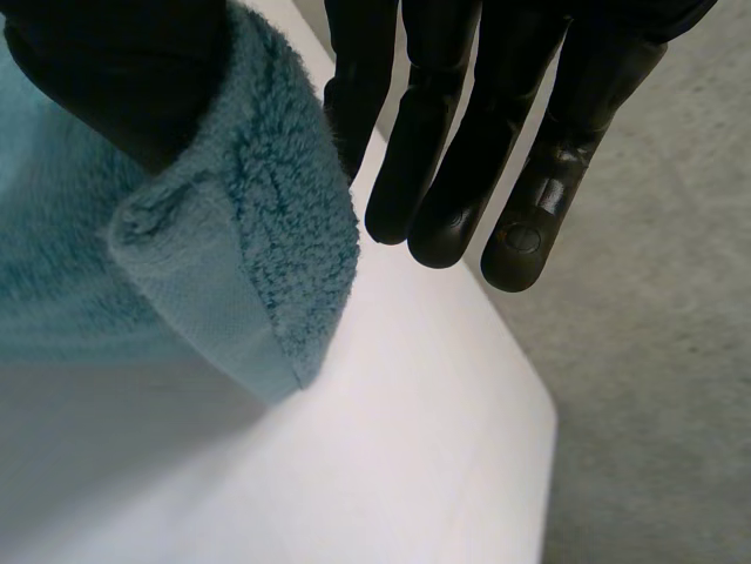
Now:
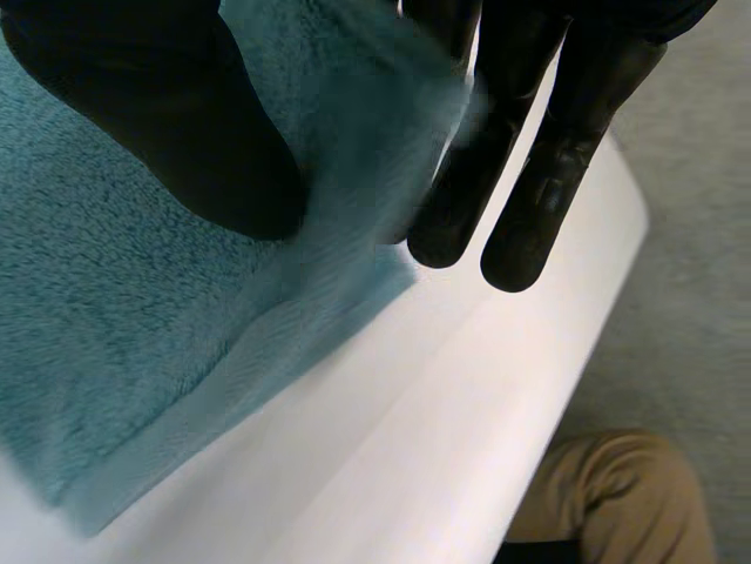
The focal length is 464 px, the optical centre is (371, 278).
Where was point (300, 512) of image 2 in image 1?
out of view
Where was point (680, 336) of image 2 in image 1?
[596, 516]
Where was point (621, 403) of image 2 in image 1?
out of view
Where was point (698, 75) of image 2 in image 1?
[574, 299]
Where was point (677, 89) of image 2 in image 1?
[561, 308]
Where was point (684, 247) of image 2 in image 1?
[587, 434]
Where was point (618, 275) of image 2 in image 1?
[545, 472]
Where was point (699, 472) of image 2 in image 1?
out of view
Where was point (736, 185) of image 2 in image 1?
[616, 382]
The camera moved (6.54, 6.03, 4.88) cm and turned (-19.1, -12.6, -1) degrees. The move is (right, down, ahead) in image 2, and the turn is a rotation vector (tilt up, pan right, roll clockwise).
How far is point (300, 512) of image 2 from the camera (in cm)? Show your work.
Match in image 1: out of view, so can't triangulate
Estimated depth: about 23.2 cm
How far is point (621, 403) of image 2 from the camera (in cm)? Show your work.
Match in image 1: out of view, so can't triangulate
Estimated depth: about 85.0 cm
